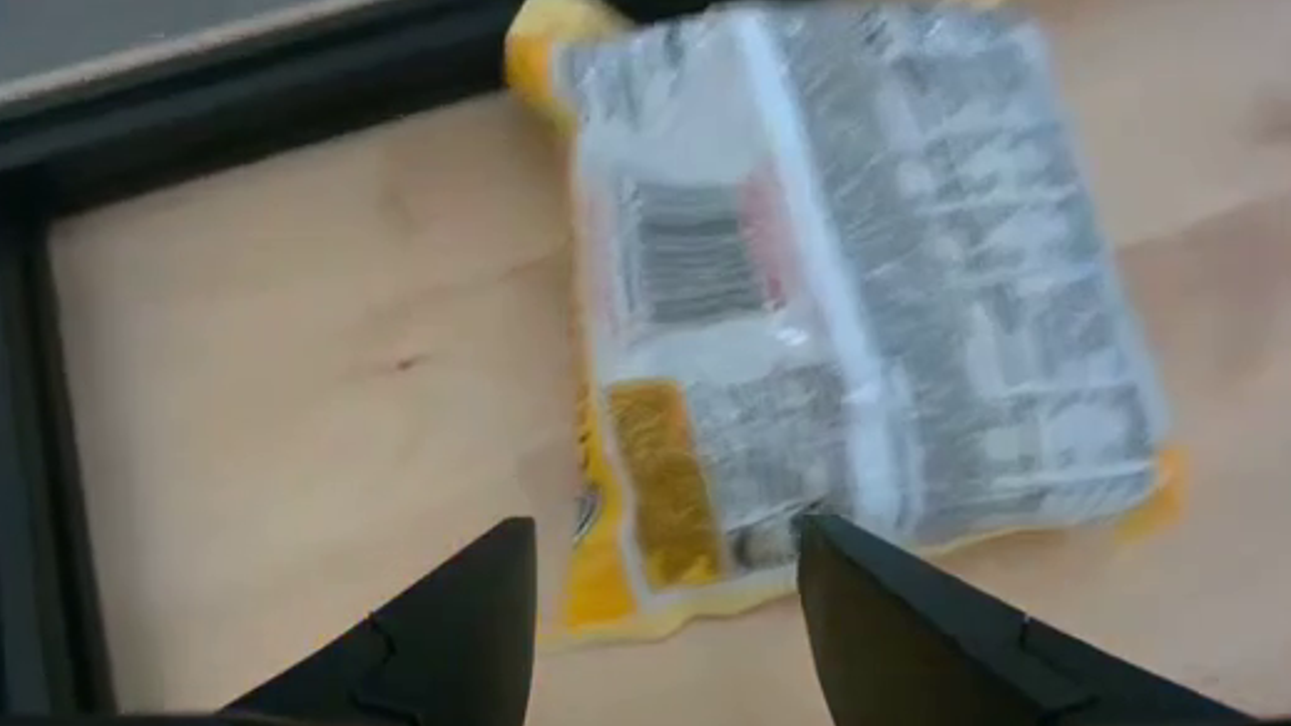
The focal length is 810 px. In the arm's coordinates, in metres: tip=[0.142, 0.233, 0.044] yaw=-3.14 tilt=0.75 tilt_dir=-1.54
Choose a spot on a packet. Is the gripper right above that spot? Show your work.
Packet: pixel (864, 356)
Where the gripper would land: (670, 600)
Offset right in the image: about 0.033 m
Offset up in the image: about 0.036 m
Image right, in the arm's axes = (cos(yaw), sin(yaw)) = (cos(-3.14), sin(-3.14)) = (-1.000, -0.002)
Image up, in the arm's axes = (-sin(yaw), cos(yaw)) = (0.002, -1.000)
Move = offset right * image right + offset up * image up = 0.033 * (-1.000, -0.002) + 0.036 * (0.002, -1.000) = (-0.033, -0.036) m
Goal = tip + move = (0.142, 0.233) + (-0.033, -0.036) = (0.109, 0.197) m
Distance to move = sqrt((-0.033)^2 + (-0.036)^2) = 0.049 m
Lined up (within 0.02 m)? 0.049 >= 0.02, so no
